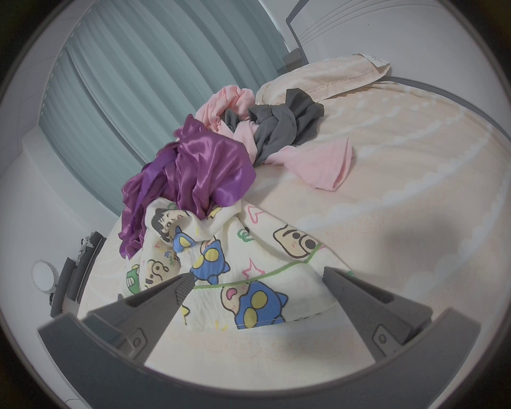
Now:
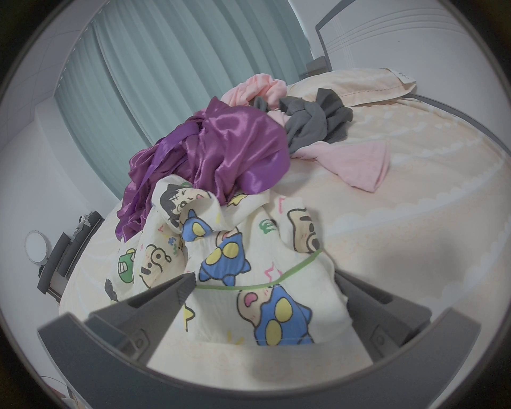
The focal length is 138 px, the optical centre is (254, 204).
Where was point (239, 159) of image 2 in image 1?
[207, 180]
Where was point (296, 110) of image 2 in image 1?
[264, 118]
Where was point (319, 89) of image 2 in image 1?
[287, 90]
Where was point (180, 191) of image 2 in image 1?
[165, 214]
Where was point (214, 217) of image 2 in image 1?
[194, 231]
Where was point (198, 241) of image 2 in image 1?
[186, 251]
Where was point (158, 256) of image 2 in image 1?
[157, 267]
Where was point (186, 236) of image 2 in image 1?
[176, 248]
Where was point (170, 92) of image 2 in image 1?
[153, 105]
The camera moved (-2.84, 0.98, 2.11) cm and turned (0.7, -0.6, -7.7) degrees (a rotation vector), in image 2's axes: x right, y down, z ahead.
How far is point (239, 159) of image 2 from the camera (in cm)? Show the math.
In image 1: (207, 180)
Lens distortion: small
Corrected for the turn = (207, 180) rotated by (-0.7, 0.6, 7.7) degrees = (212, 176)
Parallax in x = 212 - 239 = -27 px
Pixels from centre = 212 - 254 = -42 px
Depth = (focal length · move right - pixels from centre · move ahead) / parallax = (138 · (-2.84) - (-42) · 2.11) / (-27) = (-391.92 - (-88.62)) / (-27) = -303.3 / (-27) = 11.2 cm
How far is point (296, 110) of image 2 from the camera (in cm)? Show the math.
In image 1: (264, 118)
Lens distortion: too large to triangulate
Depth by eye ≈ 18.1 cm
